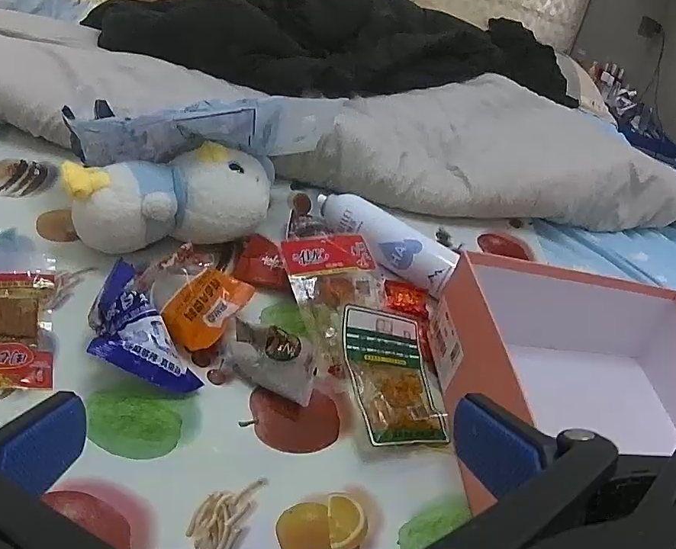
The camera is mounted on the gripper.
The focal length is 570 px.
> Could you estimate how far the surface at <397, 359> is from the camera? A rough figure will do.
0.56 meters from the camera.
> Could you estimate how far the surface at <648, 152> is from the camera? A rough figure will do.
1.90 meters from the camera.
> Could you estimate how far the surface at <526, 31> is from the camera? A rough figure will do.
1.69 meters from the camera.
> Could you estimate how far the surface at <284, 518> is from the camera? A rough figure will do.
0.41 meters from the camera.
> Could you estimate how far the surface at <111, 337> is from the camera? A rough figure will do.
0.46 meters from the camera.
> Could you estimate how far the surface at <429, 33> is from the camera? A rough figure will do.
1.03 meters from the camera.
